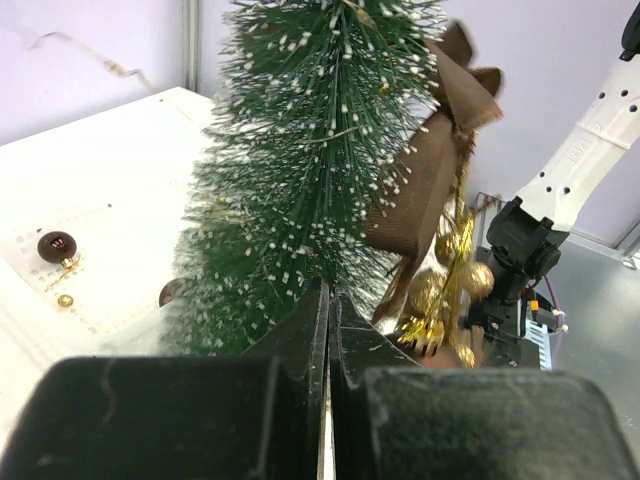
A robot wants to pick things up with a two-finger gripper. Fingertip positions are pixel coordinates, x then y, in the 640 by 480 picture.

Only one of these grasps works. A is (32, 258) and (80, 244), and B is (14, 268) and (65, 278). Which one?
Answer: A

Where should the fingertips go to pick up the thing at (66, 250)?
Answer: [[33, 250], [84, 258]]

